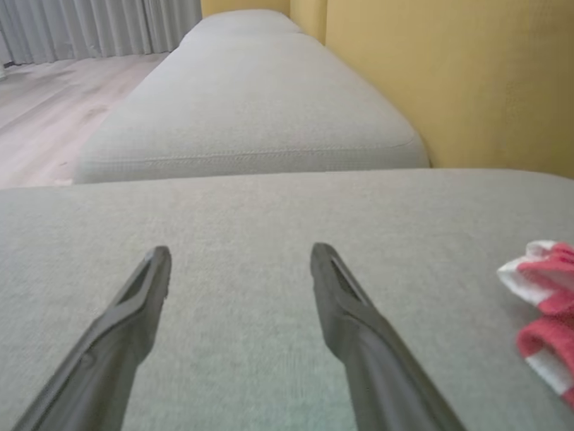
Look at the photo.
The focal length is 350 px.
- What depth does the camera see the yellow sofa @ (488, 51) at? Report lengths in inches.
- Depth: 18 inches.
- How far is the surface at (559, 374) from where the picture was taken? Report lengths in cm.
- Estimated at 18 centimetres.
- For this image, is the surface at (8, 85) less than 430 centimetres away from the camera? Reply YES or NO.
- YES
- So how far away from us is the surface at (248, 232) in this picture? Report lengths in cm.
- Approximately 26 centimetres.
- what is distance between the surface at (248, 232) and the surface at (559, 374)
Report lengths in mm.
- 188 millimetres or so.
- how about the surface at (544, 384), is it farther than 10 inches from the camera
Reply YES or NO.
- NO
